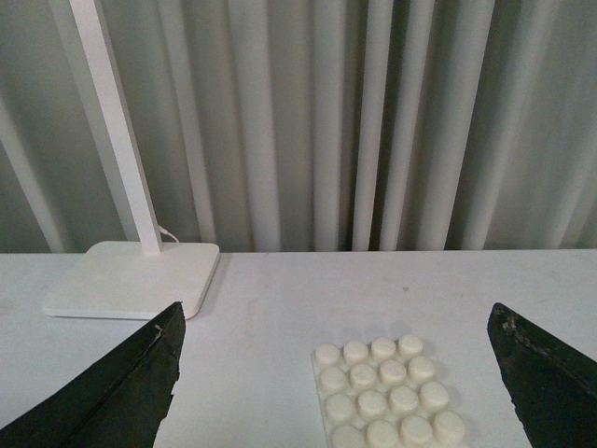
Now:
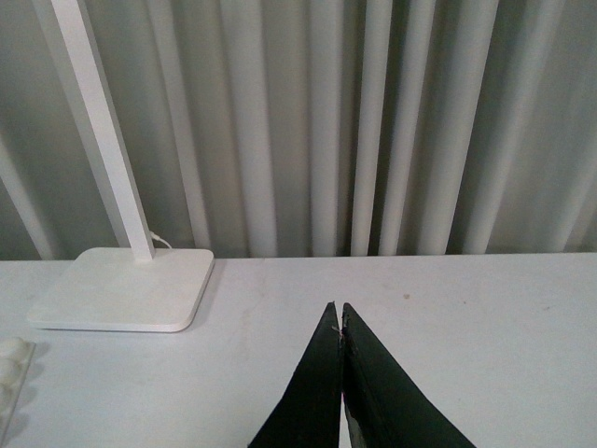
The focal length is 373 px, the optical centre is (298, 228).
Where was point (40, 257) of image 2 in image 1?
[51, 250]
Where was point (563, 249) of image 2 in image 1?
[559, 246]
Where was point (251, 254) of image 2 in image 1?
[255, 248]
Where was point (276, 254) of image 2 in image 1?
[279, 248]
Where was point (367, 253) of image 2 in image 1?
[368, 248]
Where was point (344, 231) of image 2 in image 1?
[346, 227]
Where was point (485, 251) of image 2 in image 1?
[483, 247]
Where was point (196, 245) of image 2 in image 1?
[202, 239]
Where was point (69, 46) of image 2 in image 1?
[86, 46]
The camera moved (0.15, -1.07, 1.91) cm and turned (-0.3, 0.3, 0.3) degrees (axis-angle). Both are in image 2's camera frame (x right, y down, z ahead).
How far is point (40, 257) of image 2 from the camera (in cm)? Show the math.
In image 1: (51, 250)
Lens distortion: small
With the camera's turn undone = (51, 250) rotated by (0.3, -0.3, -0.3) degrees = (48, 249)
Shift in x = 48 - 40 = 8 px, too small to triangulate
Estimated depth ≈ 64.5 cm
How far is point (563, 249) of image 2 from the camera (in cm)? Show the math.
In image 1: (559, 246)
Lens distortion: small
With the camera's turn undone = (559, 246) rotated by (0.3, -0.3, -0.3) degrees = (556, 243)
Shift in x = 556 - 563 = -7 px, too small to triangulate
Estimated depth ≈ 61.5 cm
